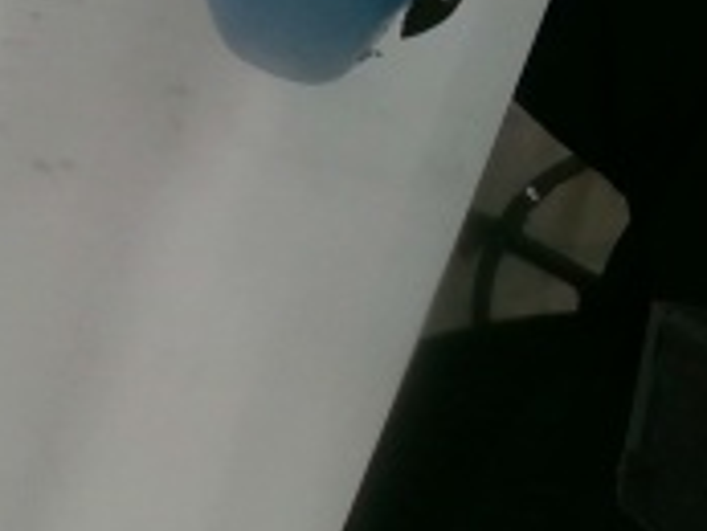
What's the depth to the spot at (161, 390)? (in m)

Around 0.351 meters

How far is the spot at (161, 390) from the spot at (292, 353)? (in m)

Around 0.055 meters

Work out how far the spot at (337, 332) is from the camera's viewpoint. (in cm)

Around 36.1 centimeters

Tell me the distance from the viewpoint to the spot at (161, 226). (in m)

Around 0.345 meters

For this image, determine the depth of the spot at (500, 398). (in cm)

Around 48.4 centimeters

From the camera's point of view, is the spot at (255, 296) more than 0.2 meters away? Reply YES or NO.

YES

